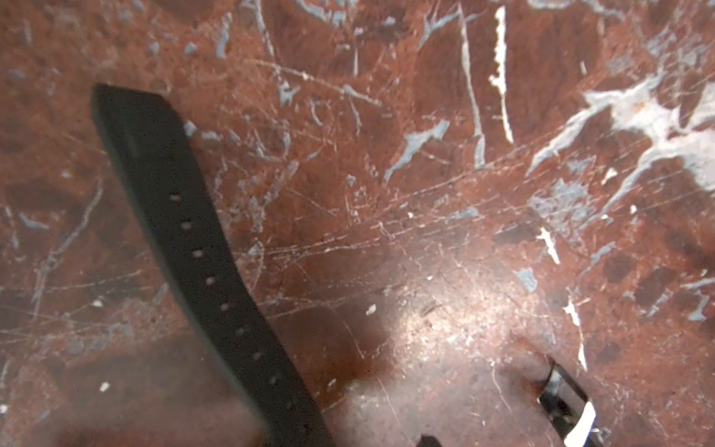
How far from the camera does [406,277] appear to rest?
107 mm

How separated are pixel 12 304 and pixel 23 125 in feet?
0.154

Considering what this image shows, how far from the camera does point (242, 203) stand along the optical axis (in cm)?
9.9

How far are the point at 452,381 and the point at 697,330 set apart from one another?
3.45 inches

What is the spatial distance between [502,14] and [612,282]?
0.084 m

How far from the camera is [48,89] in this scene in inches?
3.50

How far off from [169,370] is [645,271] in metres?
0.154

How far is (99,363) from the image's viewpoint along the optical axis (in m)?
0.102

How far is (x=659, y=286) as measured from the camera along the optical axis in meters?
0.117

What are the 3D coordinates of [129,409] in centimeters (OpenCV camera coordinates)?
(-7.2, 5.5, 10.5)

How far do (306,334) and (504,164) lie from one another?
0.075 meters

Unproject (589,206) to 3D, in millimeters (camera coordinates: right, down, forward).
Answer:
(70, -4, 109)

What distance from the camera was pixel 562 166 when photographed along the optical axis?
0.106 meters

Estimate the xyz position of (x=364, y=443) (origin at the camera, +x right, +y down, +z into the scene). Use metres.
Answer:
(0.002, 0.071, 0.116)

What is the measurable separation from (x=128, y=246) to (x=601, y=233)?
0.461ft

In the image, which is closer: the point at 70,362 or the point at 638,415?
the point at 70,362

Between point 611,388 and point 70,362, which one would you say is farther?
point 611,388

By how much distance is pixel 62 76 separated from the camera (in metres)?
0.089

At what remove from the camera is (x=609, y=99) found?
105 mm

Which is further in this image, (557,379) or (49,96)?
(557,379)

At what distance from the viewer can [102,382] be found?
0.337 ft
